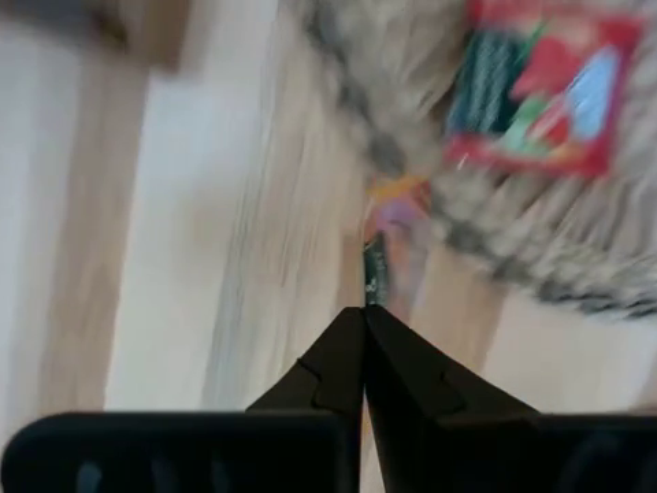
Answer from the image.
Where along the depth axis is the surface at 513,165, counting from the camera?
7.4 inches
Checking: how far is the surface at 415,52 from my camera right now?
6.9 inches
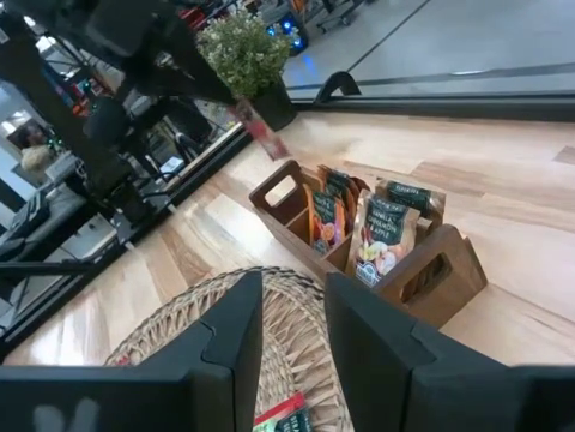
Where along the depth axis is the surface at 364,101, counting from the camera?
22.9 inches
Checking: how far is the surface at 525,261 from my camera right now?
11.0 inches
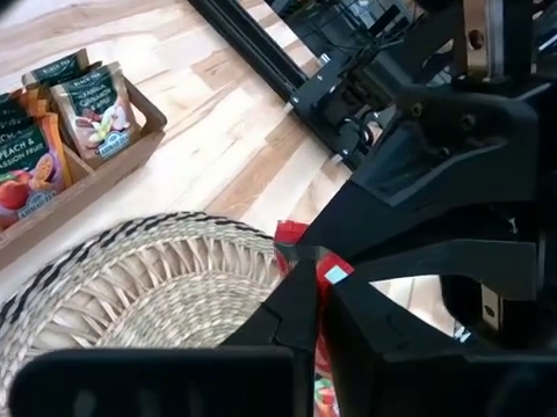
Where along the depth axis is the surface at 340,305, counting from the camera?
3.1 inches
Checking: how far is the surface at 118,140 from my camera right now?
12.7 inches
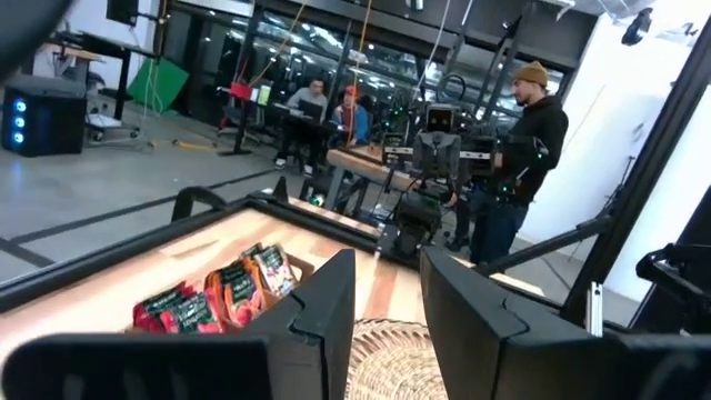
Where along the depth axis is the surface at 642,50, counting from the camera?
147.0 inches
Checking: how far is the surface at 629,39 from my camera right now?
145.9 inches
